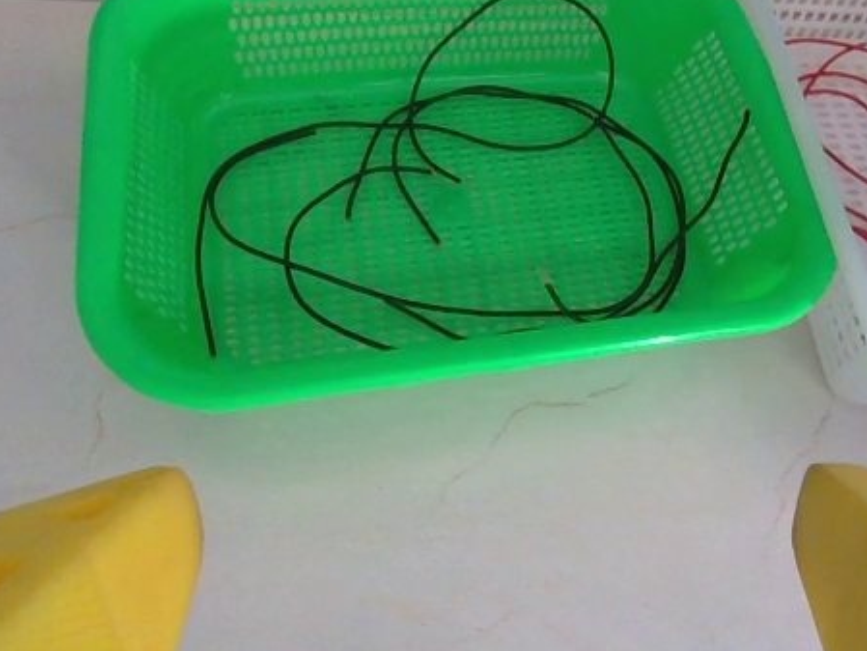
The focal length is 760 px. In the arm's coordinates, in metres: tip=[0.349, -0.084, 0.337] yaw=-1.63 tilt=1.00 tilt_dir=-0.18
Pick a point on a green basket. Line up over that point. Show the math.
Green basket: pixel (136, 51)
Going straight down, the gripper lands at: (383, 633)
Error right in the image ≈ -0.151 m
Error up in the image ≈ 0.272 m
Image right, in the arm's axes = (cos(yaw), sin(yaw)) = (cos(-1.63), sin(-1.63)) = (-0.059, -0.998)
Image up, in the arm's axes = (-sin(yaw), cos(yaw)) = (0.998, -0.059)
Move = error right × image right + error up × image up = -0.151 × (-0.059, -0.998) + 0.272 × (0.998, -0.059) = (0.280, 0.135) m
Target = tip + move = (0.349, -0.084) + (0.280, 0.135) = (0.629, 0.051) m
Distance to move = √(0.280² + 0.135²) = 0.311 m
Lined up already (within 0.02 m)? 0.311 ≥ 0.02, so no
